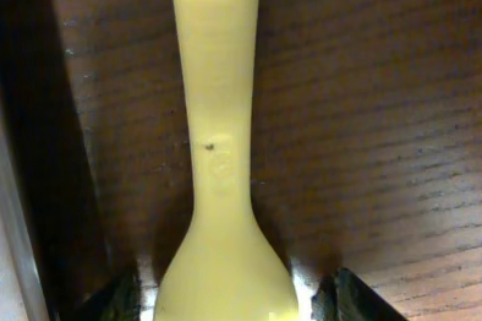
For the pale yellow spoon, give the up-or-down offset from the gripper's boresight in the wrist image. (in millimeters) up 8 mm
